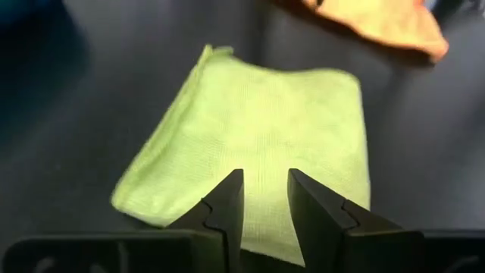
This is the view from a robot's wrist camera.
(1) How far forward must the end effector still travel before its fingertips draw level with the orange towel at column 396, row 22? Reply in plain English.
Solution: That'd be 25.7 cm.
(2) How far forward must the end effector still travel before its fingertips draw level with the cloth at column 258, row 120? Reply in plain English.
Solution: That'd be 10.0 cm.
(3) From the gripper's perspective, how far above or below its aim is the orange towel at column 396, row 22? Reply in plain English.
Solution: 9.1 cm up in the wrist view.
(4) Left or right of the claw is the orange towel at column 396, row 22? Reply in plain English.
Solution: Looks like right.
